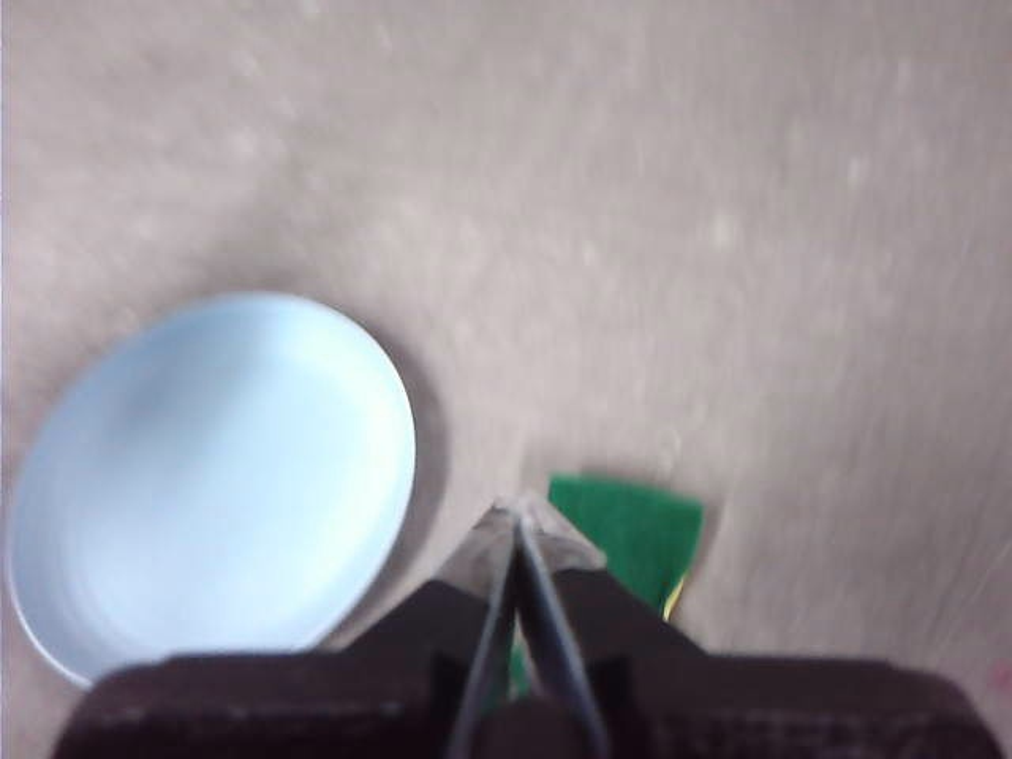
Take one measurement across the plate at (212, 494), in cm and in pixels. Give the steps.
Physical size ≈ 19.3 cm
Edges: (12, 512), (412, 449)
Size in the image = √((412 - 12)² + (512 - 449)²) = 405 px
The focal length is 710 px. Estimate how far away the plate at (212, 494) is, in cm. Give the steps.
Distance = focal length · physical size / size in the image = 710 · 19.3 / 405 = 33.8 cm
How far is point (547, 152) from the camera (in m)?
0.448
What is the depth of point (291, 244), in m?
0.438
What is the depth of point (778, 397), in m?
0.352
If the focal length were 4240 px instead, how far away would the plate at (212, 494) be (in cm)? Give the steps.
Distance = focal length · physical size / size in the image = 4240 · 19.3 / 405 = 202.1 cm
